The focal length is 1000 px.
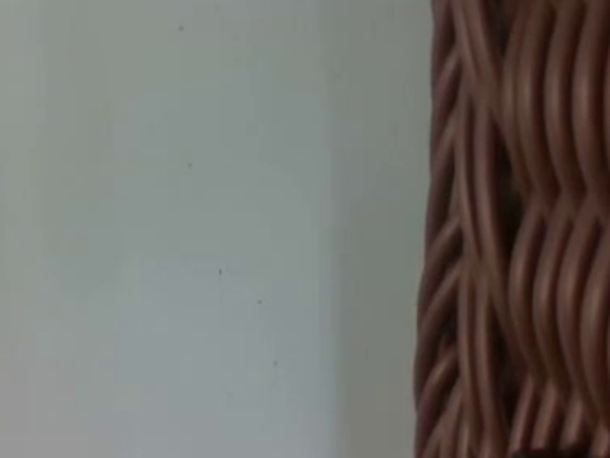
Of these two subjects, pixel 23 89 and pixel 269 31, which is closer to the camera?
pixel 23 89

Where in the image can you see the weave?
(565,164)

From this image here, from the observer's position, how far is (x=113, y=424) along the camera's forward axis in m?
0.265

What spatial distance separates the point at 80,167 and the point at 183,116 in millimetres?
32

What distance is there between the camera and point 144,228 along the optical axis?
0.265 meters

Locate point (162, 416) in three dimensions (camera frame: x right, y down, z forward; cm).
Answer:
(-3.9, 5.1, 27.2)

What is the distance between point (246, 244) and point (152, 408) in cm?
5.2

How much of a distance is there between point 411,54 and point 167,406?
0.411 ft

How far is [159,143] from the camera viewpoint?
0.869 feet

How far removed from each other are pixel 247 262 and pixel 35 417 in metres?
0.072

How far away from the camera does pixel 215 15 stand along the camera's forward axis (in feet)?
0.886

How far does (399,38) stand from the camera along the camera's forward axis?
299 mm

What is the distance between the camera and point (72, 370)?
257 millimetres

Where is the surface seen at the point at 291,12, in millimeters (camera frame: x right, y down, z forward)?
(-4, -60, 281)

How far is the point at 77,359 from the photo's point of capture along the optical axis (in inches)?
10.15

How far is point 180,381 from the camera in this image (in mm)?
274

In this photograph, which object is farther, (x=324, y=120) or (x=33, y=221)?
(x=324, y=120)
